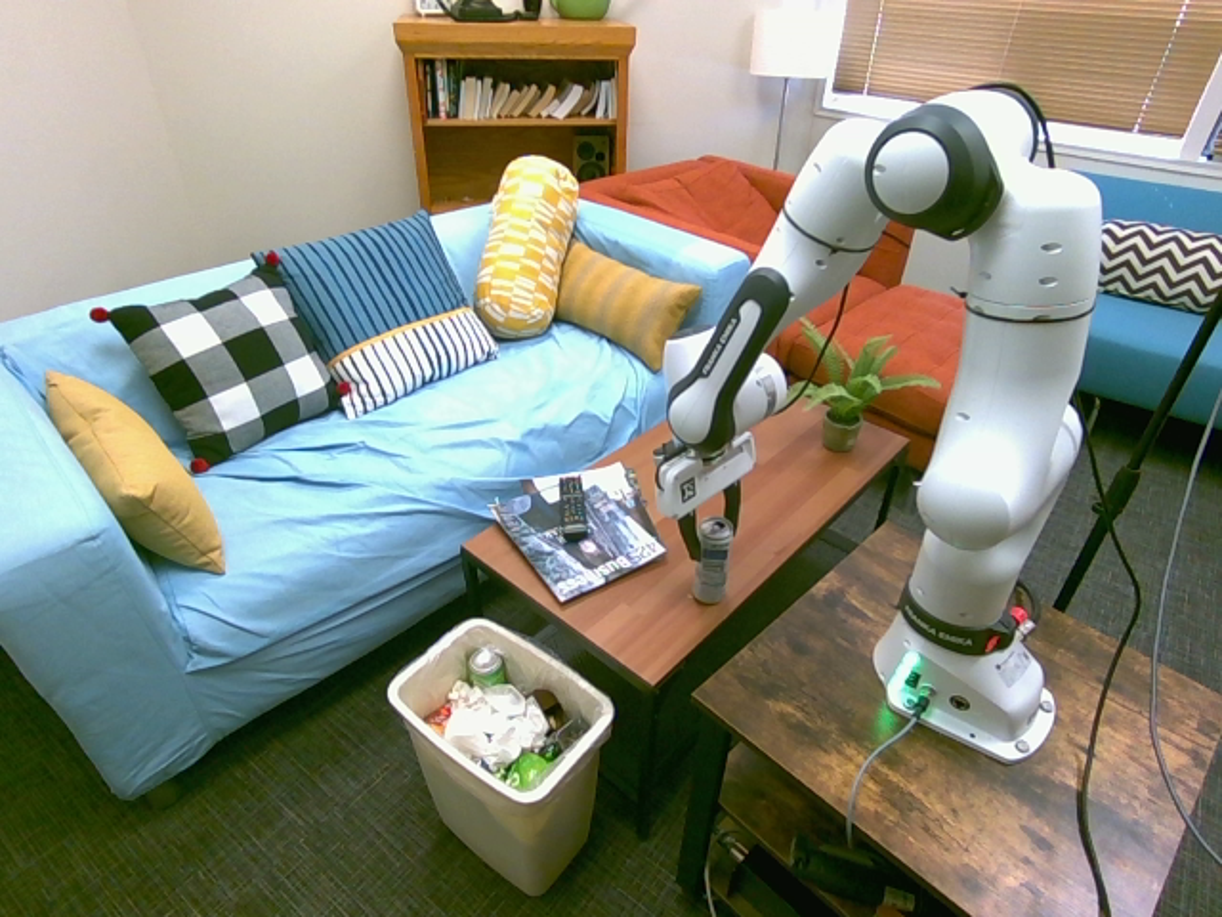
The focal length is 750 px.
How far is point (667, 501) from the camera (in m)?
1.075
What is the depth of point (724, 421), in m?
0.919
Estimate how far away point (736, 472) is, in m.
1.160
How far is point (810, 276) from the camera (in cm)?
81.8
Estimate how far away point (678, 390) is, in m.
0.946
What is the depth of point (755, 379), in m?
0.969
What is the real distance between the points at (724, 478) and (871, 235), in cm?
44.9
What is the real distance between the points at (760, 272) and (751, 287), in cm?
2.0
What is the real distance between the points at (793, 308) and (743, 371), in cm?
9.1
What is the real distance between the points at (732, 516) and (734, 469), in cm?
8.7
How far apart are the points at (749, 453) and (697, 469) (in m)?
0.123
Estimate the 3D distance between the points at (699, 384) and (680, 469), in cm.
18.3
